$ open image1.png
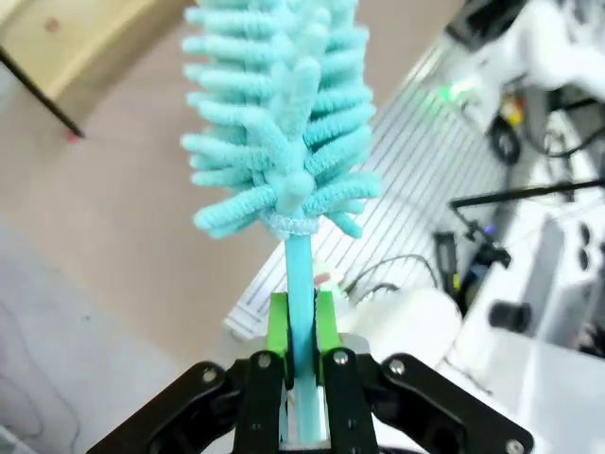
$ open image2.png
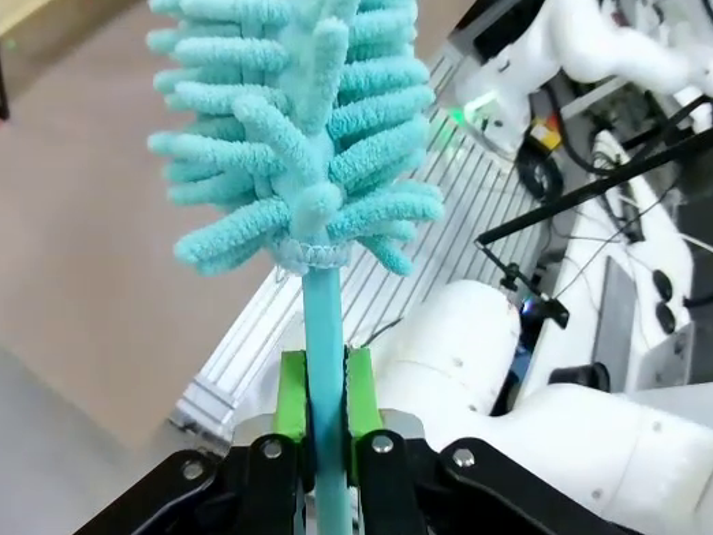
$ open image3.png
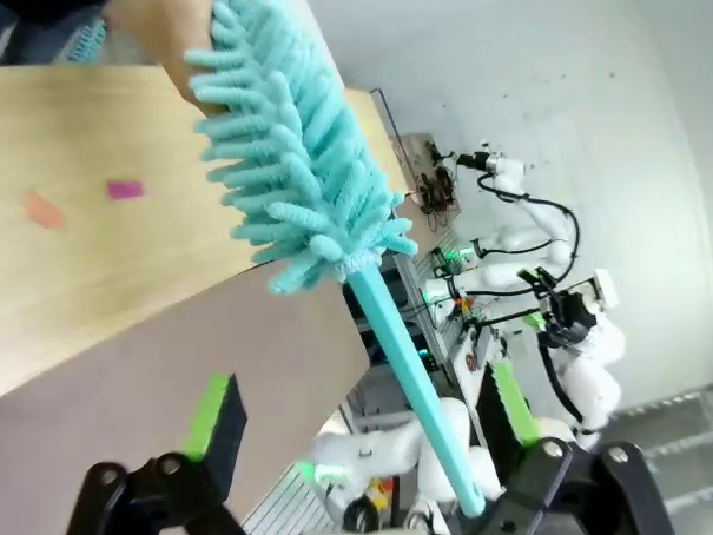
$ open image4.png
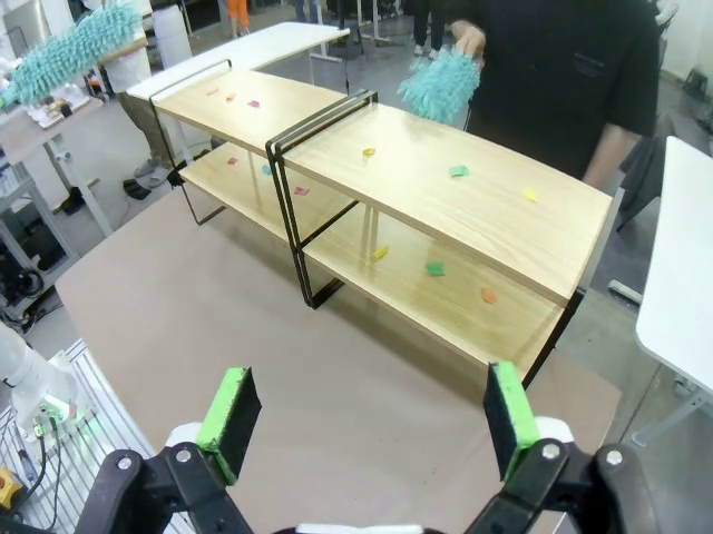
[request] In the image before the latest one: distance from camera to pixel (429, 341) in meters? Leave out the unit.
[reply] 2.041
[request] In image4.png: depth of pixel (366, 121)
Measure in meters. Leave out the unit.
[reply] 0.558
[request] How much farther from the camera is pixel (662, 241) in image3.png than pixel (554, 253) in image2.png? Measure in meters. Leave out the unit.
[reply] 1.747
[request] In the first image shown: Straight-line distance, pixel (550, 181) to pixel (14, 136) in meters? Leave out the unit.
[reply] 1.400
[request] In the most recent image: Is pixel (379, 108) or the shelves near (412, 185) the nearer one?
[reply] shelves near (412, 185)
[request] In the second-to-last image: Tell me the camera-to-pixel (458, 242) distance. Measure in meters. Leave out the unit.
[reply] 2.739
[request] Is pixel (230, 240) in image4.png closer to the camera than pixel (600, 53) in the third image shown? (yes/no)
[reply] Yes
